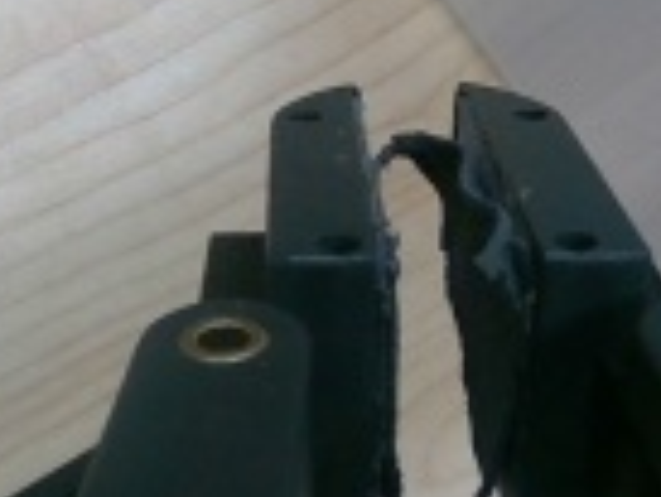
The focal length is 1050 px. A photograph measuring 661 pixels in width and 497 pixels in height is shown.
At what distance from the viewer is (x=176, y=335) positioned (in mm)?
78

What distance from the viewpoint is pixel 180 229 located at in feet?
0.682

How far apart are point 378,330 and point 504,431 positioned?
0.046 feet

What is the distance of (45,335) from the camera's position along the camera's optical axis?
196 millimetres

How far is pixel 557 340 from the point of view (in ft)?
0.277

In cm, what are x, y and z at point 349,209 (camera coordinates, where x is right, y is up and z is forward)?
(0.2, 0.4, 9.4)

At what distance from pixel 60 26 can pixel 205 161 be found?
4.2 cm

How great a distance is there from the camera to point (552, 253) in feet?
0.273

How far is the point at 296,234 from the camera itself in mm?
90

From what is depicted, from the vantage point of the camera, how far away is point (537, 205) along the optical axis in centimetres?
9.1

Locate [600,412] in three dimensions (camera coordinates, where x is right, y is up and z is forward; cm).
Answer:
(2.2, -1.3, 8.6)

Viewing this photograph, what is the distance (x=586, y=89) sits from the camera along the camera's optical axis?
0.213 metres

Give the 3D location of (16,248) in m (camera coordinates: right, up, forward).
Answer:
(-0.060, 0.000, 0.200)

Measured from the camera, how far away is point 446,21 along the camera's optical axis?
0.235 m
